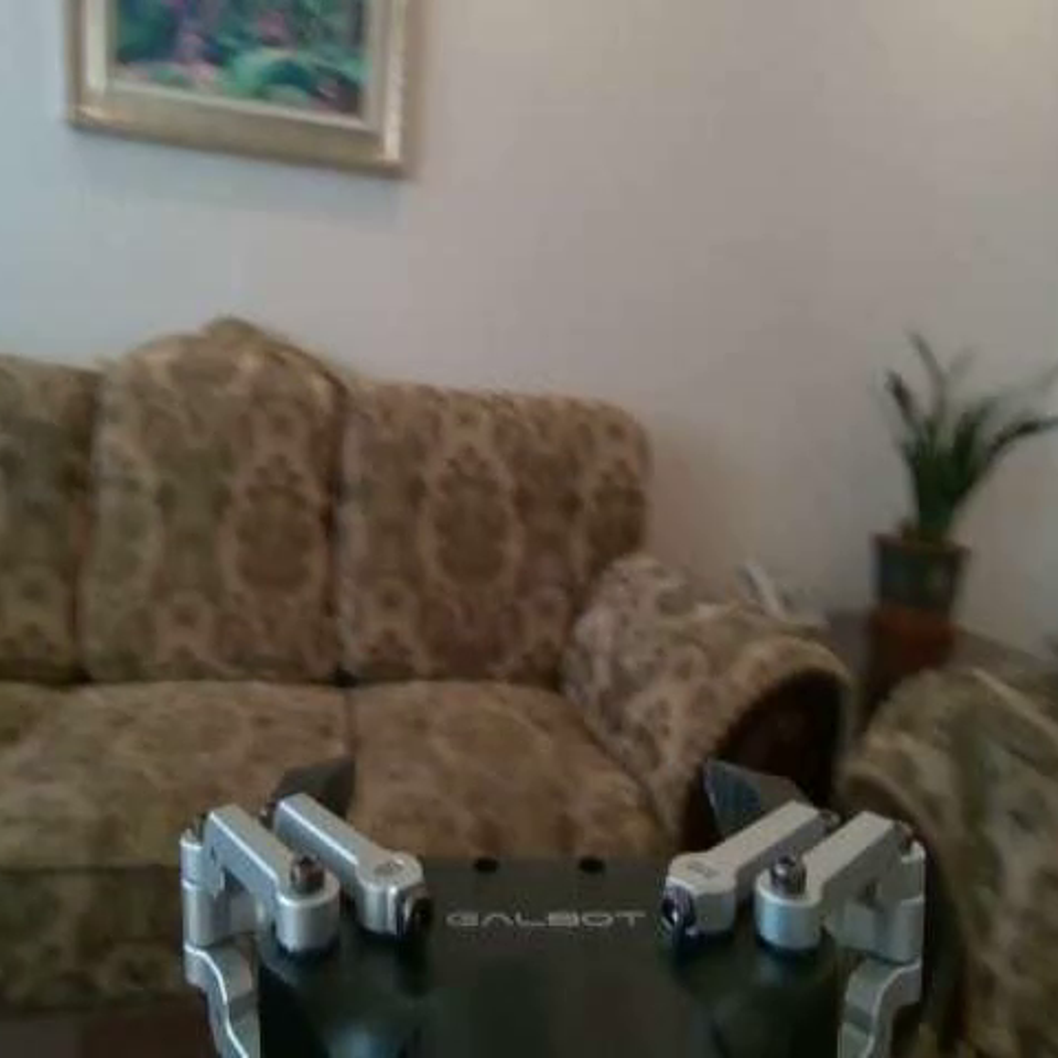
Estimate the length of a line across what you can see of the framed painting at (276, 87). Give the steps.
Physical span ~ 78.8 cm
Edges: (69, 87), (406, 87)
Span in pixels = 406 - 69 = 337 px
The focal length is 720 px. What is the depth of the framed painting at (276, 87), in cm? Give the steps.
Distance = focal length * physical span / span in pixels = 720 * 78.8 / 337 = 168.4 cm
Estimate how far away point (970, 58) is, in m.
2.134
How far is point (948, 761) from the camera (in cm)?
97.7
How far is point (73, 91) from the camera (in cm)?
166.3
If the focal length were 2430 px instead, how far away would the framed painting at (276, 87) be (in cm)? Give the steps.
Distance = focal length * physical span / span in pixels = 2430 * 78.8 / 337 = 568.2 cm
